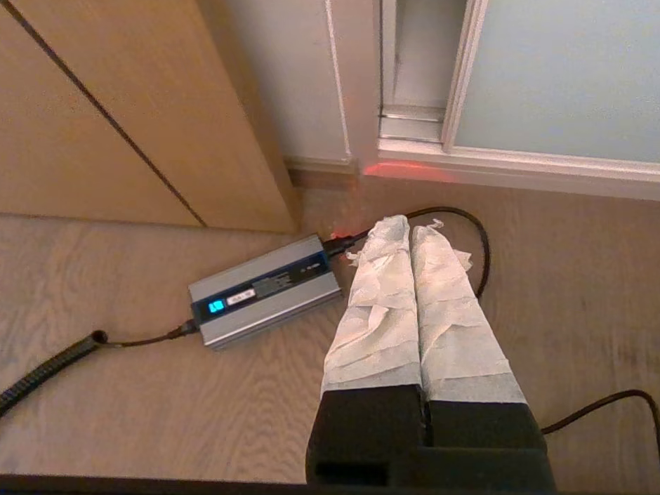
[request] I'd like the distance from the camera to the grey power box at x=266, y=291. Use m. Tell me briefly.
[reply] About 0.713 meters.
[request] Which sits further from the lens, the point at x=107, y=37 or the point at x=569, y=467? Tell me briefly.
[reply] The point at x=569, y=467 is the farther one.
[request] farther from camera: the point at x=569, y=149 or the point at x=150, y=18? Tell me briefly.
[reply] Farther: the point at x=569, y=149
